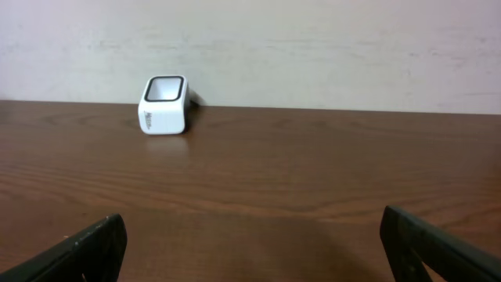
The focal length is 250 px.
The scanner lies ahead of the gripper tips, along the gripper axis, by 0.381 m.
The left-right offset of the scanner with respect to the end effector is 0.159 m left.
